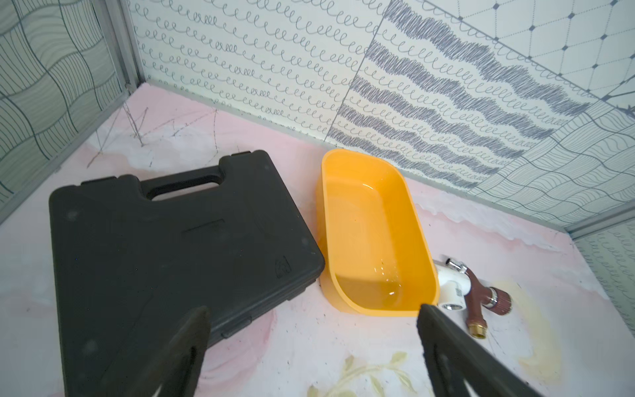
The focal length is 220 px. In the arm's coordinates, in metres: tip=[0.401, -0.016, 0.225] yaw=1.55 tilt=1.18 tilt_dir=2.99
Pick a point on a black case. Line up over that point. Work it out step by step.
Black case: at (179, 247)
Spot straight below the gripper: (255, 361)
Gap right in the picture ~ -0.097 m
Gap up in the picture ~ 0.080 m
Picture right, in the arm's axes = (cos(yaw), sin(yaw)) = (cos(1.55), sin(1.55)) = (0.021, 1.000)
Picture up, in the arm's axes = (-sin(yaw), cos(yaw)) = (-1.000, 0.021)
Move = gap right * picture right + gap up * picture up = -0.097 * (0.021, 1.000) + 0.080 * (-1.000, 0.021) = (-0.082, -0.095) m
New position = tip + move = (0.401, -0.016) + (-0.082, -0.095) = (0.319, -0.111) m
Length of the move = sqrt((-0.082)**2 + (-0.095)**2) = 0.125 m
Lined up already (within 0.02 m)? 0.125 >= 0.02, so no
